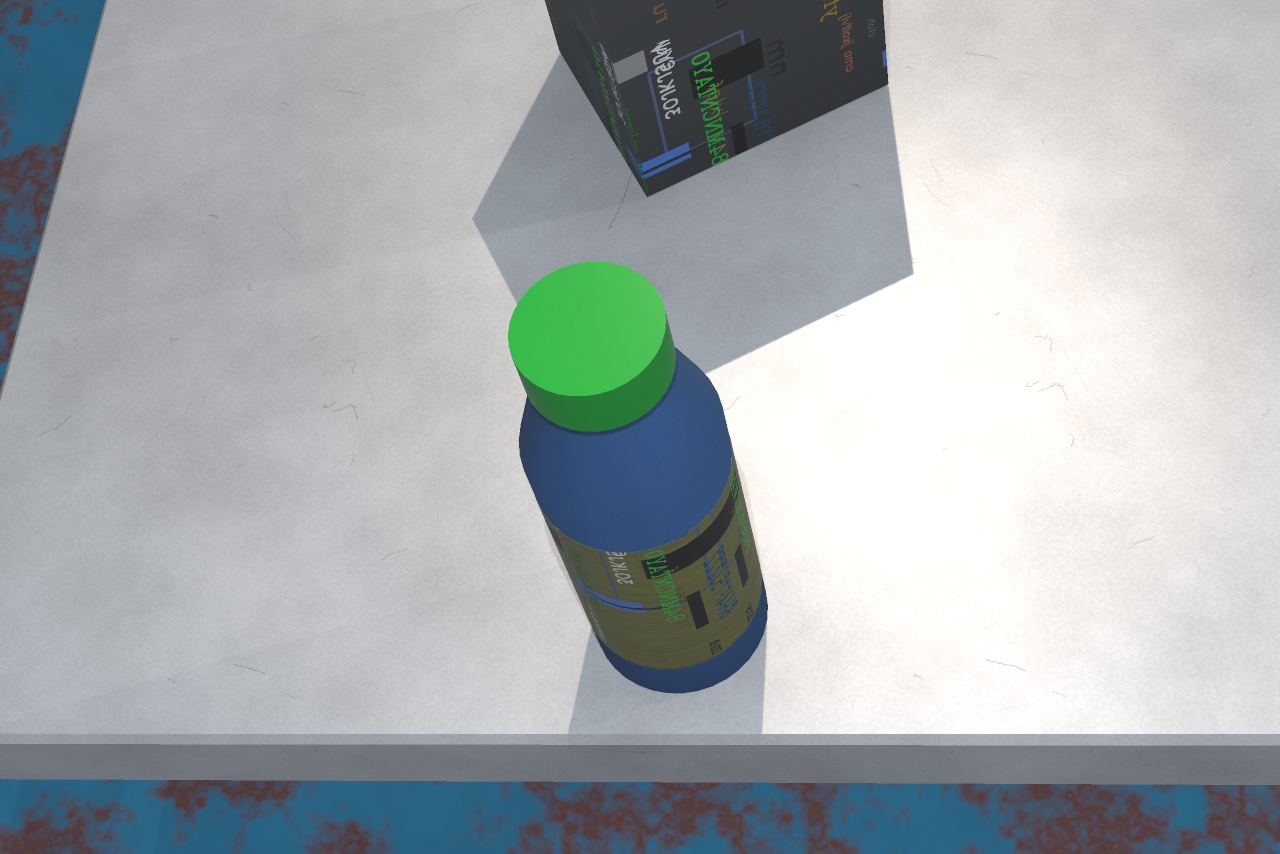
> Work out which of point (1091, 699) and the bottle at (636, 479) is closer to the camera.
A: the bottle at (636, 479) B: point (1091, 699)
A
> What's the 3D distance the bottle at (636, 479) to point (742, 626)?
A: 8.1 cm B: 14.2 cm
A
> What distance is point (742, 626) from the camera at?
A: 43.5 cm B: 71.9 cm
A
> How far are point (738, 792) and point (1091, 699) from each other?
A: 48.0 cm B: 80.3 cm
B
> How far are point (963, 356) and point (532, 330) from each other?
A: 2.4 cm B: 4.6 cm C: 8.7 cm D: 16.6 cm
D
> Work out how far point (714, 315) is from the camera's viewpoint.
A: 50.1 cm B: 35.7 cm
A
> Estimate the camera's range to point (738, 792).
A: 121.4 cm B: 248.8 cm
A
